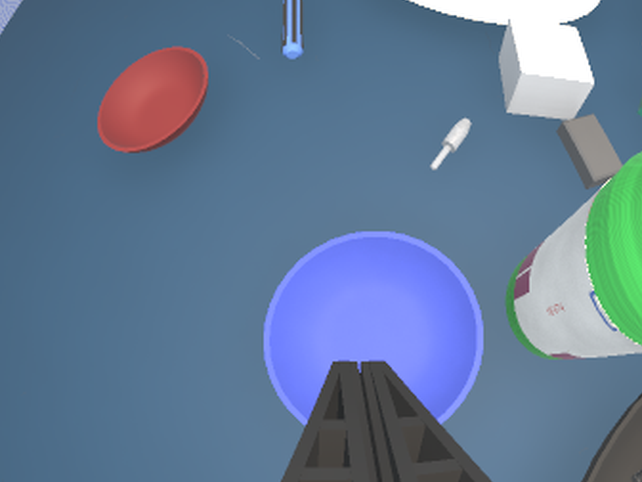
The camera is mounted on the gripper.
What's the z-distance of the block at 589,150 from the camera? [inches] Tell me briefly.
Estimated at 7.6in.
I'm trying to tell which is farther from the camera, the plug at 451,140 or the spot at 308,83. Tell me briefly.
The spot at 308,83 is further.
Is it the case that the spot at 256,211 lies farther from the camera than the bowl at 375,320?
Yes.
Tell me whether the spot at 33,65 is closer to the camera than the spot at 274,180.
No.
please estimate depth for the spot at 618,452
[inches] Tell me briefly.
5.8in from the camera.
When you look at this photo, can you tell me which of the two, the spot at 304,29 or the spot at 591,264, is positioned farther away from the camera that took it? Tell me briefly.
That would be the spot at 304,29.
